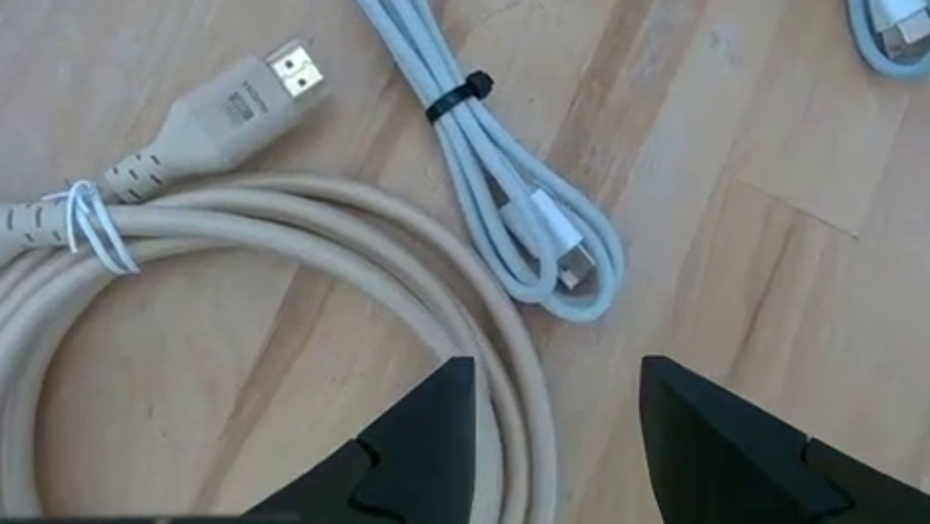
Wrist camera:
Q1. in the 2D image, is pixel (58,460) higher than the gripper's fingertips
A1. No

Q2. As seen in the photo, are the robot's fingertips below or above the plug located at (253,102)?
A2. Below

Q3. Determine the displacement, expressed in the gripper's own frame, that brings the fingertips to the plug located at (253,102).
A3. 6.7 centimetres left, then 4.0 centimetres up, then 6.0 centimetres forward

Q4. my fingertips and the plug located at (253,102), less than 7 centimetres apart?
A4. No

